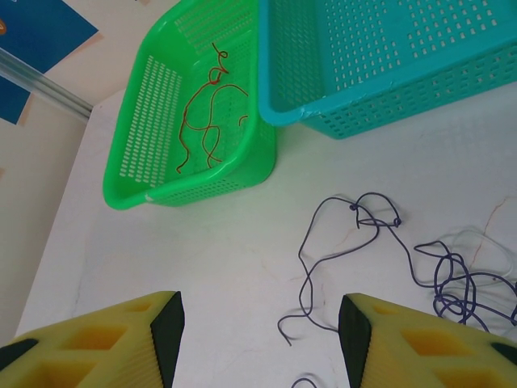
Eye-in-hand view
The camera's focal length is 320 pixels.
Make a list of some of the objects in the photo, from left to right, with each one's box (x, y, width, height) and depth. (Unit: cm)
1. green plastic basket: [103, 0, 172, 209], 58.8 cm
2. teal plastic basket: [259, 0, 258, 139], 39.6 cm
3. dark blue string: [277, 192, 240, 154], 25.7 cm
4. white string: [418, 228, 99, 63], 23.8 cm

